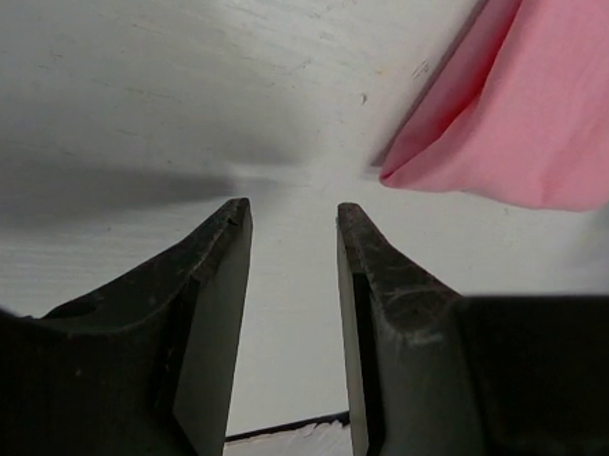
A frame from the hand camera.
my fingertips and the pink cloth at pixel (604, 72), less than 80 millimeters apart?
nope
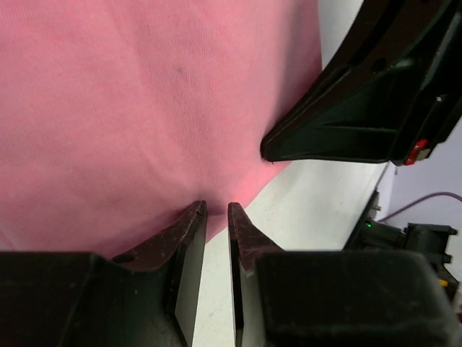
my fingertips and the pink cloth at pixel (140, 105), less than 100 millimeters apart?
yep
